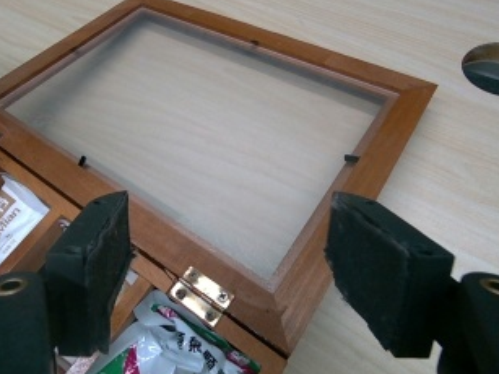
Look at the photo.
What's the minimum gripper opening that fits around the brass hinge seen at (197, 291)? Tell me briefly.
To fit around the brass hinge seen at (197, 291), the fingers should spread 1.5 centimeters.
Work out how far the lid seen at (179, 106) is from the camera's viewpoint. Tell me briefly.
Seen from the camera, the lid seen at (179, 106) lies at a depth of 26.9 centimeters.
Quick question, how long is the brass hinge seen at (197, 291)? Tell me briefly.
Measured end to end, the brass hinge seen at (197, 291) is approximately 2.2 centimeters.
